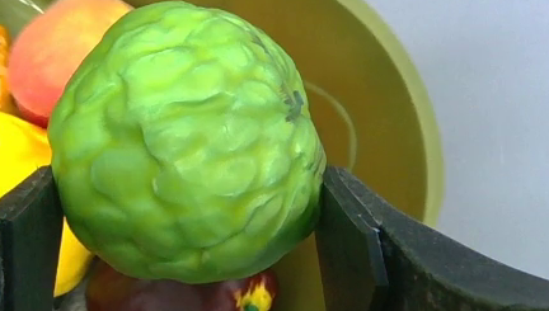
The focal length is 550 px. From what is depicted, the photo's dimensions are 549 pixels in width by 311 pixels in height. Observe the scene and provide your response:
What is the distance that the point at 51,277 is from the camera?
12.3 centimetres

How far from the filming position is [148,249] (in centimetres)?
11.7

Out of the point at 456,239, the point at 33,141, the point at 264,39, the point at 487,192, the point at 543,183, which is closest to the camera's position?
the point at 264,39

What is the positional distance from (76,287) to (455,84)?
0.21 metres

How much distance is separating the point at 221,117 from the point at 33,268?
0.05 meters

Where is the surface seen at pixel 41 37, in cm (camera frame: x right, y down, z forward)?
(-10.2, -5.1, 22.7)

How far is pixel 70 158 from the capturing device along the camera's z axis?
0.12 m

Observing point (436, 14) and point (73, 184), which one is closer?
point (73, 184)

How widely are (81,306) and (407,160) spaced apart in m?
0.17

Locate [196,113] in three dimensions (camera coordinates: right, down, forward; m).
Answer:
(-0.016, -0.009, 0.110)

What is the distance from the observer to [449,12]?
27.0 centimetres

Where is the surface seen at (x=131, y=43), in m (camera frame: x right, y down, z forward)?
(-0.032, -0.025, 0.117)

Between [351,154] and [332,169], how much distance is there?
0.359ft

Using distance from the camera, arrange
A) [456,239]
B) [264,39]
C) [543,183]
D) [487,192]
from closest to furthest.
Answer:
[264,39] → [543,183] → [487,192] → [456,239]

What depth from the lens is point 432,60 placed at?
0.29 meters

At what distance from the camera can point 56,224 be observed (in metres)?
0.13

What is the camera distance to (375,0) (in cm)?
31.0

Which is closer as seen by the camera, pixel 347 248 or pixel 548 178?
pixel 347 248

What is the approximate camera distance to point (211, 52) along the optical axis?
4.60 inches

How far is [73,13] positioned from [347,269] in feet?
0.58

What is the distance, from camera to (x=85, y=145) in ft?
0.38

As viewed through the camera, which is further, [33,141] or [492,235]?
[492,235]

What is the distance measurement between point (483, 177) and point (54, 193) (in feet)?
0.72
